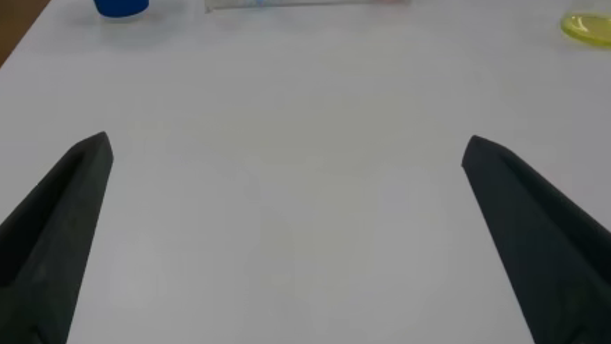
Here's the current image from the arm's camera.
Depth to the spot at (355, 106), please. Reply in plain English. It's roughly 37.7 centimetres from the lens.
Depth to the spot at (466, 251), please. Reply in plain English. It's roughly 27.6 centimetres from the lens.
Depth to the spot at (127, 265), please. Reply in plain English. It's roughly 25.1 centimetres from the lens.
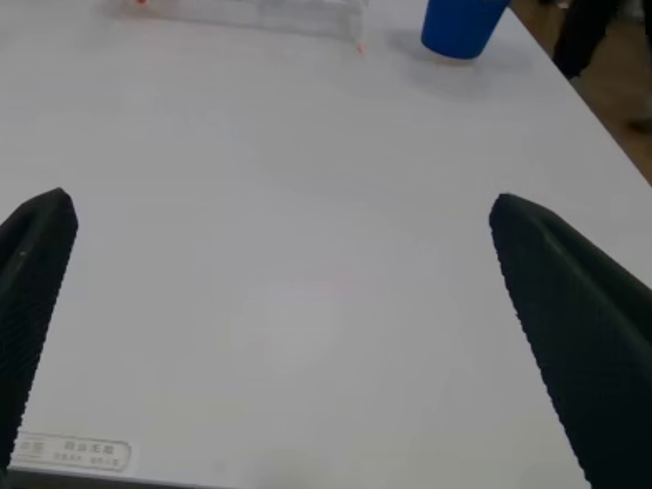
Depth to the spot at (277, 193), please. Reply in plain English. It's roughly 34.0 centimetres from the lens.
Depth to the spot at (57, 146), please. Reply in plain English. It's roughly 33.1 centimetres from the lens.
Depth to the spot at (408, 443), please. Reply in plain English. It's roughly 24.1 centimetres from the lens.
